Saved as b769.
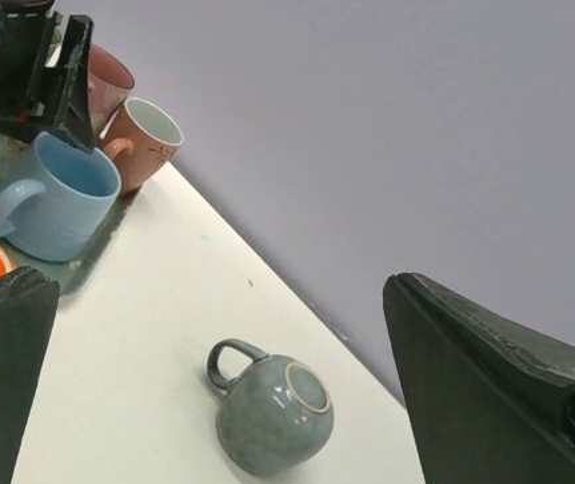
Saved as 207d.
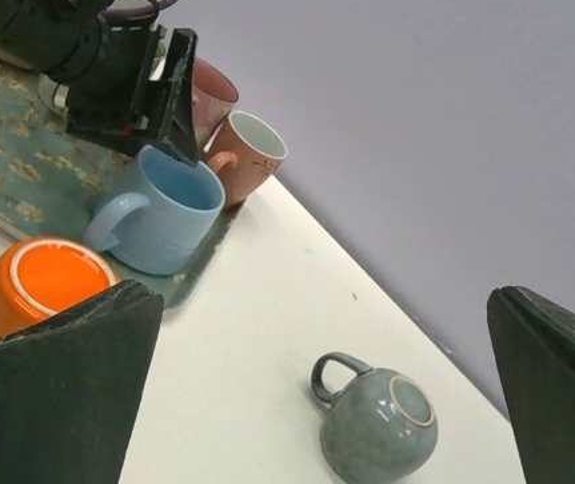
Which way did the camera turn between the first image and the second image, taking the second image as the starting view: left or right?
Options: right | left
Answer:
right
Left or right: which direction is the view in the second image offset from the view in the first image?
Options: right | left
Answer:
left
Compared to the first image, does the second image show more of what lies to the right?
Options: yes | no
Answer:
no
